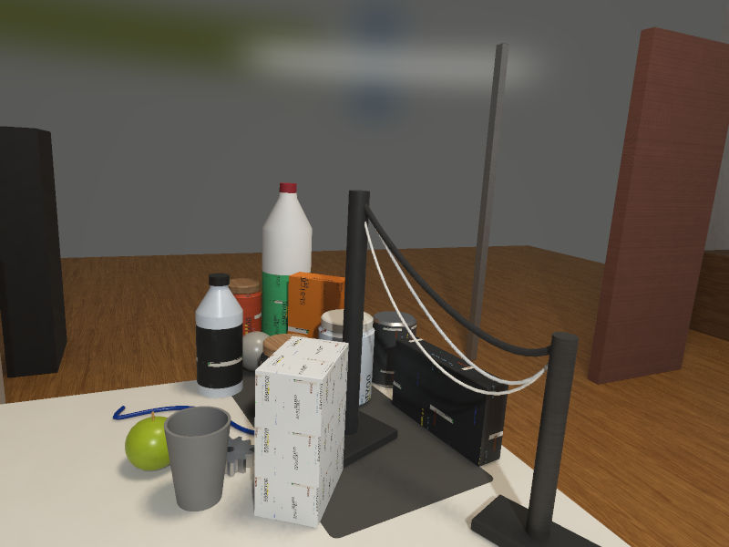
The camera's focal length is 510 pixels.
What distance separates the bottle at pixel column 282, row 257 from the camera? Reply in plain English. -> The distance between the lens and the bottle at pixel column 282, row 257 is 0.878 meters.
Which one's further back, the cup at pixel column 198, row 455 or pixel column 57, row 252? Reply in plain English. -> From the camera's viewpoint, the farther of the cup at pixel column 198, row 455 and pixel column 57, row 252 is pixel column 57, row 252.
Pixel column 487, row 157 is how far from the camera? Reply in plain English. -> Seen from the camera, pixel column 487, row 157 lies at a depth of 2.415 meters.
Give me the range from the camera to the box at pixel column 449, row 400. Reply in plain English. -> The box at pixel column 449, row 400 sits 0.653 meters from the camera.
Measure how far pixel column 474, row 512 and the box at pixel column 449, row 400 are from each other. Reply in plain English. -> Measured in 3D, the distance from pixel column 474, row 512 to the box at pixel column 449, row 400 is 0.147 meters.
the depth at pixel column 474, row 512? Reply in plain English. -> The distance from the camera to pixel column 474, row 512 is 0.537 meters.
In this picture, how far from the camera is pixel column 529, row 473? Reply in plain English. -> Looking through the camera, pixel column 529, row 473 is about 0.612 meters away.
